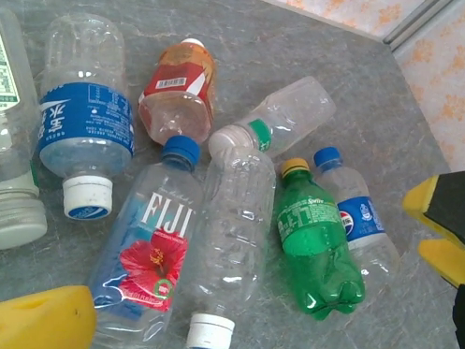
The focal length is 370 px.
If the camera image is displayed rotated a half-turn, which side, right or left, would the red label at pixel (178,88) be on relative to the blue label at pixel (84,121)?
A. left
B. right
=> A.
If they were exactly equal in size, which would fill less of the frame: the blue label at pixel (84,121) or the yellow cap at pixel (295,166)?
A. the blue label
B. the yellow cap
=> B.
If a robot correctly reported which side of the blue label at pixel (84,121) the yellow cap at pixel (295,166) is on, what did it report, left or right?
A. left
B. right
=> B.
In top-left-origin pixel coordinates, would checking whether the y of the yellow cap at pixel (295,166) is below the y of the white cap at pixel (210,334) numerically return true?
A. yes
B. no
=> A.
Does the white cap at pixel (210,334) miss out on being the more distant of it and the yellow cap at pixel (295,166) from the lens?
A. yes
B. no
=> A.
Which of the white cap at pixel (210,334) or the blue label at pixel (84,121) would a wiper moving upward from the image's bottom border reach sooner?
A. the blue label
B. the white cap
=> B.
